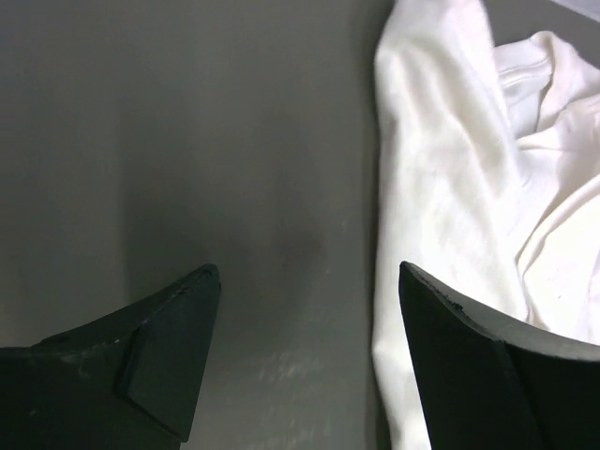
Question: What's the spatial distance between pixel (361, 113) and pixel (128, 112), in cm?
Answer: 11.0 cm

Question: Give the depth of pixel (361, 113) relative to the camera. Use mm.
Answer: Looks like 189 mm.

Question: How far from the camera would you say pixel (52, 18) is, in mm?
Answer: 129 mm.

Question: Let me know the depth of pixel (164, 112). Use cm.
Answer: Depth: 14.6 cm.

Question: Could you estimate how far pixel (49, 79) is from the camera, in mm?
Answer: 128 mm from the camera.

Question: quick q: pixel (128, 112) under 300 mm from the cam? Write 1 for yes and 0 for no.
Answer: 1

